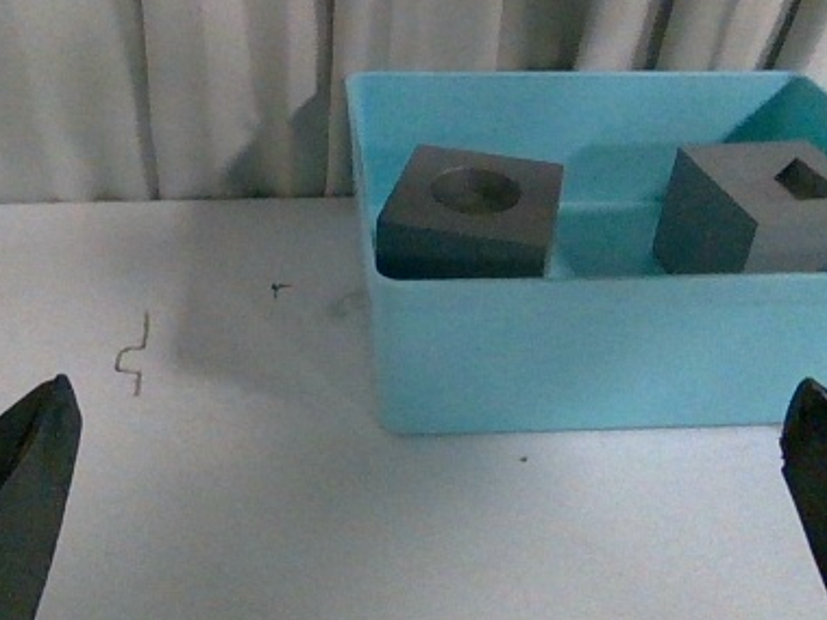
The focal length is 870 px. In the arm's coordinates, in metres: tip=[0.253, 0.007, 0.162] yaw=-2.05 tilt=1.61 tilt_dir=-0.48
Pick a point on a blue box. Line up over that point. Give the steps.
Blue box: at (603, 344)
Going straight down, the gripper lands: below the image
Error right in the image: about 0.122 m
Error up in the image: about 0.247 m
Image right, in the arm's axes = (cos(yaw), sin(yaw)) = (cos(-2.05), sin(-2.05)) = (-0.461, -0.887)
Image up, in the arm's axes = (-sin(yaw), cos(yaw)) = (0.887, -0.461)
Move = error right * image right + error up * image up = 0.122 * (-0.461, -0.887) + 0.247 * (0.887, -0.461) = (0.163, -0.222) m
New position = tip + move = (0.253, 0.007) + (0.163, -0.222) = (0.416, -0.215) m
Length of the move = sqrt(0.163^2 + (-0.222)^2) = 0.275 m
Lined up before the move (within 0.02 m)? 0.275 >= 0.02, so no
